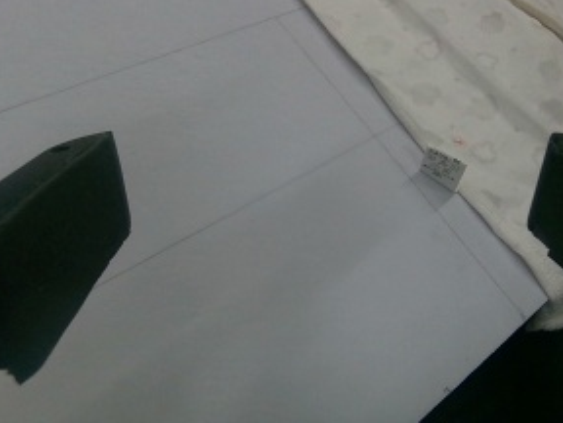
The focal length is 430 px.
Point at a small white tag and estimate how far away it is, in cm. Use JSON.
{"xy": [440, 165], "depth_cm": 19.7}
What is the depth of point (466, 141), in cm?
22.0
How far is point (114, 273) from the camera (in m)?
0.163
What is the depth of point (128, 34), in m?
0.218
